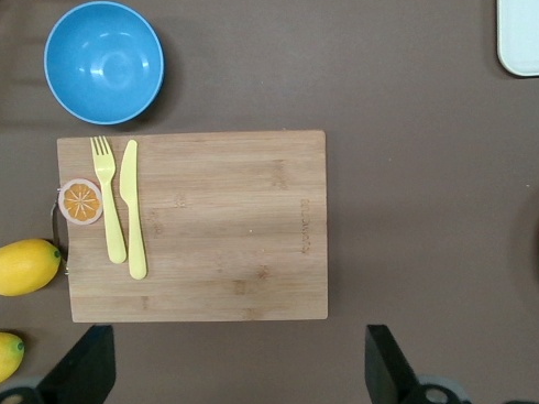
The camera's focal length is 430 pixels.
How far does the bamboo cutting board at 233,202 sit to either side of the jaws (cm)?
Estimate: 3.2 cm left.
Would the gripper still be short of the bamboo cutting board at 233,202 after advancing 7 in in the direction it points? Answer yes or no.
yes
